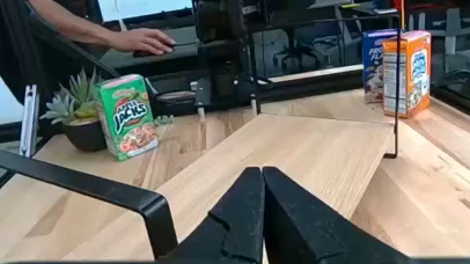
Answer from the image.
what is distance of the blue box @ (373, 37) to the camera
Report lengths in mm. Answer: Roughly 640 mm.
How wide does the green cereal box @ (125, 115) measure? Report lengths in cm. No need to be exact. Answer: Roughly 8 cm.
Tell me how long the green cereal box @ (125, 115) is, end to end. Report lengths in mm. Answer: Probably 128 mm.
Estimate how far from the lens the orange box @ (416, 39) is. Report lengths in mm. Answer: 562 mm.
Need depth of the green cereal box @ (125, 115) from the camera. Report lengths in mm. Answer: It's about 593 mm away.
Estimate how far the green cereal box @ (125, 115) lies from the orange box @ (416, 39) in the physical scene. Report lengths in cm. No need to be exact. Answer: Looks like 46 cm.
